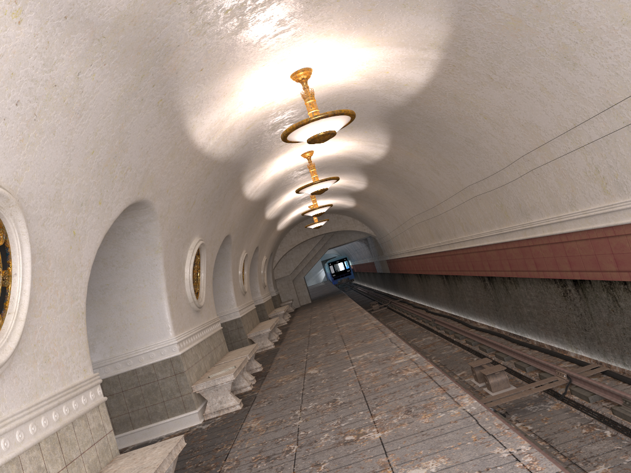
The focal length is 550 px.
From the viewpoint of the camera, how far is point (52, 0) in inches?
125

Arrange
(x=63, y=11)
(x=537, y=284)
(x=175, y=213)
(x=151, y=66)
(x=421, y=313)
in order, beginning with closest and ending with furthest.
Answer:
(x=63, y=11) < (x=151, y=66) < (x=175, y=213) < (x=537, y=284) < (x=421, y=313)

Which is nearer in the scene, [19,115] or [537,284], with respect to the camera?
[19,115]

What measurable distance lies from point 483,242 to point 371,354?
4058 mm

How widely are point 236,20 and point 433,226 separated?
1066cm

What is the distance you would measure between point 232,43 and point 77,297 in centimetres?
282

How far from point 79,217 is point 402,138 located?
23.5ft

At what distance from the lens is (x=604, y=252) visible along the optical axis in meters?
6.72

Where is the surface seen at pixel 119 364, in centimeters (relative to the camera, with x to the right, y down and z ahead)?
(-269, 176, 749)

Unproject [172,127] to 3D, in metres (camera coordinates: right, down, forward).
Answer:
(-1.54, -1.18, 5.91)

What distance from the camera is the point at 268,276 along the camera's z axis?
25.5m

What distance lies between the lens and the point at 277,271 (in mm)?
26988

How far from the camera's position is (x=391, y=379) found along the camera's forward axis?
6.55m

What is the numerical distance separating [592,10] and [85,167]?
4442 millimetres

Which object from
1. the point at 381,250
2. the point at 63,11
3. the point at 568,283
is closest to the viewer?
the point at 63,11

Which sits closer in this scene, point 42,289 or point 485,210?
point 42,289

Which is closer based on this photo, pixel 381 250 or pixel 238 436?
pixel 238 436

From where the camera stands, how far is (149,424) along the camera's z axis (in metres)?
7.45

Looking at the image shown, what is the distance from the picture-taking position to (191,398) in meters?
7.47

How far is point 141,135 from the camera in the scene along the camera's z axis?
532 cm

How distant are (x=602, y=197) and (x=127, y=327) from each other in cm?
629

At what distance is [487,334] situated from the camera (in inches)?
486

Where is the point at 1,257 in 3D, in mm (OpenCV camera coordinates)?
(-2145, 145, 3734)
